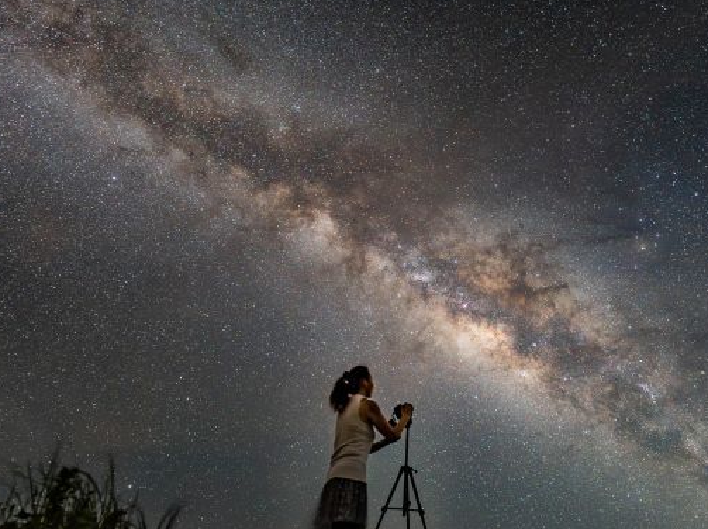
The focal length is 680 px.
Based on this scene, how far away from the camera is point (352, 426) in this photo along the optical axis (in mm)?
5350

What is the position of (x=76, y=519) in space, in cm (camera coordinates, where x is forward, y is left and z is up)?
(369, 143, -133)

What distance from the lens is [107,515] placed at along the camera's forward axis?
398cm

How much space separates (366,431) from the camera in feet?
17.5

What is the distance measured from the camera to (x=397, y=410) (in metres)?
6.46

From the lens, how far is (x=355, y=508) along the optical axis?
16.5ft

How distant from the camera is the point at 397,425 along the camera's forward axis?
5595 millimetres

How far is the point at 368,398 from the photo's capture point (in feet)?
17.7

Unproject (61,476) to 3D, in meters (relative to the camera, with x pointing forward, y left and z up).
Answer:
(3.86, 1.58, -1.16)

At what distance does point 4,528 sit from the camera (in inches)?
137

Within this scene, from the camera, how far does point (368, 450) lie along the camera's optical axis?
5310 mm
